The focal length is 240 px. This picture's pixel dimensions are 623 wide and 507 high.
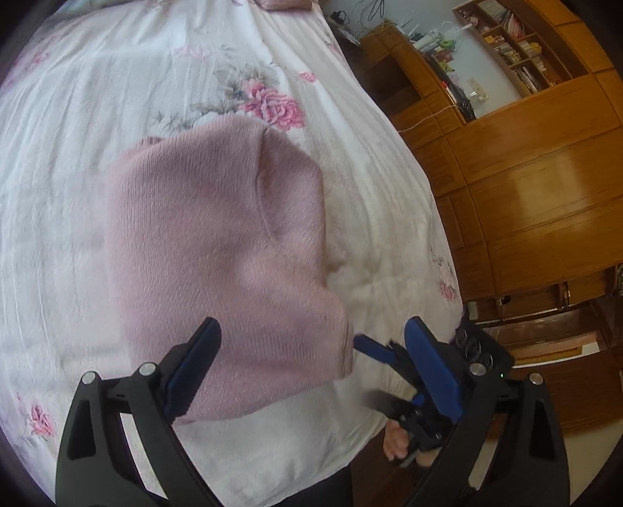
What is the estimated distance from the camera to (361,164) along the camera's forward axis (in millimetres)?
438

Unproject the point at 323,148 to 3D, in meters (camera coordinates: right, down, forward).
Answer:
(0.017, -0.185, 0.383)

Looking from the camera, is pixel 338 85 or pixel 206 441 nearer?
pixel 206 441

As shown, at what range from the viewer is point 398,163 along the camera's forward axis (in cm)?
54.4

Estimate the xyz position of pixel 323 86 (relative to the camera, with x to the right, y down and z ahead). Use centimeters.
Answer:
(2.3, -38.8, 44.9)

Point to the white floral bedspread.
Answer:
[97,97]

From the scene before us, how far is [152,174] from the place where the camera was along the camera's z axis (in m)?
0.14

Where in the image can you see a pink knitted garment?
(218, 249)

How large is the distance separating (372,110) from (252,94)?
39.4 cm

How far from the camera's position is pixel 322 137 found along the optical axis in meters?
0.39

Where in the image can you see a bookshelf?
(510, 43)

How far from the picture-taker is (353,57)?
1402 mm

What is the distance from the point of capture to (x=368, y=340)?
24.8cm

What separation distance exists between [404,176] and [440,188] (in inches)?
44.54

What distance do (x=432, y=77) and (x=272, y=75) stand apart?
1.59 metres

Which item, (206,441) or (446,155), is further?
(446,155)

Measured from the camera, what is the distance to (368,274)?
380 millimetres

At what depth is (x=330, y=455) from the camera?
25.7 centimetres

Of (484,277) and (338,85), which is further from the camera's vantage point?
(484,277)

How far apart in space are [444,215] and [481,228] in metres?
0.28

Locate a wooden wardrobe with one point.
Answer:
(537,187)
